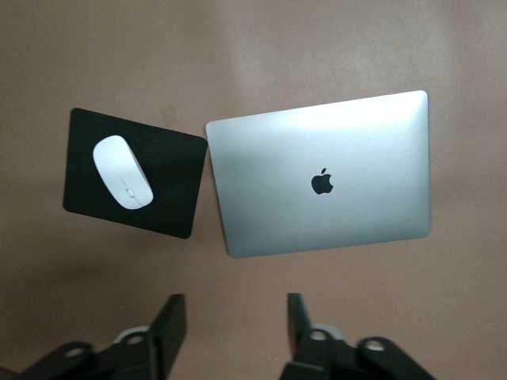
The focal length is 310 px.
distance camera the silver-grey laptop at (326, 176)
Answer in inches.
Roughly 17 in from the viewpoint.
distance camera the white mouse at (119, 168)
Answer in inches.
Roughly 17 in from the viewpoint.
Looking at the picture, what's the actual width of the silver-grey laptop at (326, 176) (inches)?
I'd put it at 8 in.
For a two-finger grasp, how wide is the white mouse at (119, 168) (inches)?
Roughly 2 in.
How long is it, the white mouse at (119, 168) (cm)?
It's about 11 cm long.
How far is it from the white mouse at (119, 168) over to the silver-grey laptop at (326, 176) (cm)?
Estimated: 30 cm.
